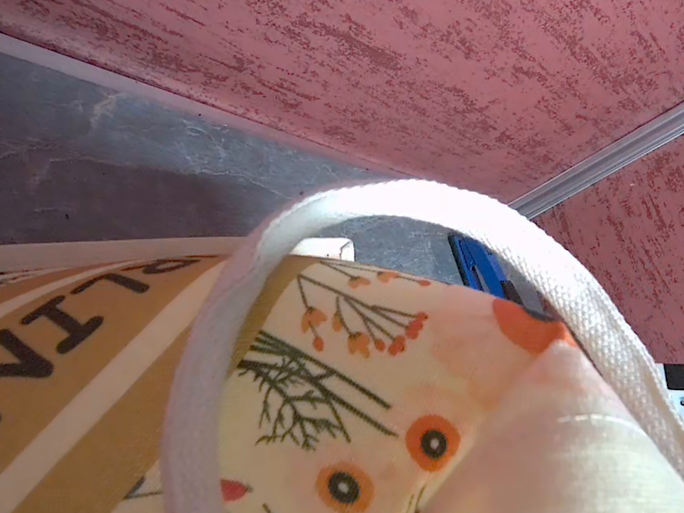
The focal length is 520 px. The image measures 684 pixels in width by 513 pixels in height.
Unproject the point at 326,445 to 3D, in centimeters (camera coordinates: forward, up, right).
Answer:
(16.1, -5.4, -0.3)

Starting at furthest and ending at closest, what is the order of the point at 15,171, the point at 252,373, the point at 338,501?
the point at 15,171 > the point at 252,373 > the point at 338,501

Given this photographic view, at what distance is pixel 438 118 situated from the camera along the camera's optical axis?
2.053 feet

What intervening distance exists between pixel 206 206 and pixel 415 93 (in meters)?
0.261

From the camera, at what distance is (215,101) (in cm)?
52.5

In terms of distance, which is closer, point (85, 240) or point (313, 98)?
point (85, 240)

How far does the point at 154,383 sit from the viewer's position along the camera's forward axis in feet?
0.610

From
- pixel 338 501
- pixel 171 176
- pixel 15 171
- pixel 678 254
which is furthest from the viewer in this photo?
pixel 678 254

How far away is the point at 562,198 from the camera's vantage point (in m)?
0.889

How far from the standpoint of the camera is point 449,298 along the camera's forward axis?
6.81 inches

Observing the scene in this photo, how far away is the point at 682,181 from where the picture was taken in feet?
2.501

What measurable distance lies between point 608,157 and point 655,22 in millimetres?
307

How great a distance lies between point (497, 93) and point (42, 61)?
44.8 centimetres

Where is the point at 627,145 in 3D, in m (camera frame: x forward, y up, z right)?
(0.801, 0.172, 0.471)

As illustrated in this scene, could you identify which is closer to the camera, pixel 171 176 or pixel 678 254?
pixel 171 176

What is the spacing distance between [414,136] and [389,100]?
0.089 m

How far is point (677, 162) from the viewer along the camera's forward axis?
769mm

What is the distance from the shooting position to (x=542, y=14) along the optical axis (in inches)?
19.53

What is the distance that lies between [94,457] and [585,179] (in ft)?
2.838

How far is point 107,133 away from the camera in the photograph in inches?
16.40

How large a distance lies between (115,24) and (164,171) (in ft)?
0.355

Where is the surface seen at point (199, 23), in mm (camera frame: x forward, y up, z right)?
(436, 175, -111)

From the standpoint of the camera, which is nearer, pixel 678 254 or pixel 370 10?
pixel 370 10
